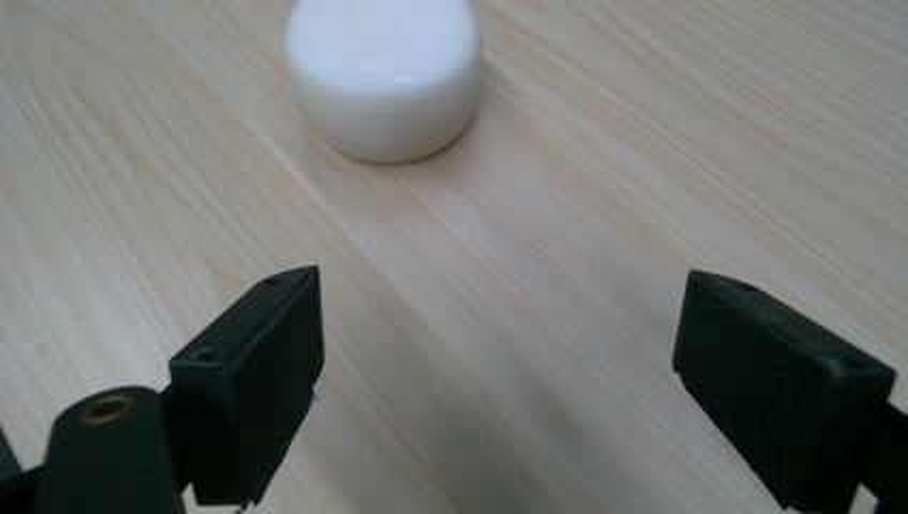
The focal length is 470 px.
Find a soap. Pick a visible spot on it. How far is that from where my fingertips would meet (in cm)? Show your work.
Where the fingertips would meet: pixel (489, 292), depth ≈ 11.2 cm
Soap: pixel (384, 71), depth ≈ 13.8 cm
Ahead = object depth − fingertip depth = 13.8 − 11.2 = 2.6 cm
Right of the fingertips ≈ -2.9 cm
Down from the fingertips ≈ -6.4 cm
Total distance = √(ahead² + right² + down²) = √(2.6² + (-2.9)² + (-6.4)²) = 7.5 cm
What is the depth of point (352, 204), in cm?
15.9
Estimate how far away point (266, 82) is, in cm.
18.0
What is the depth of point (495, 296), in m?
0.148
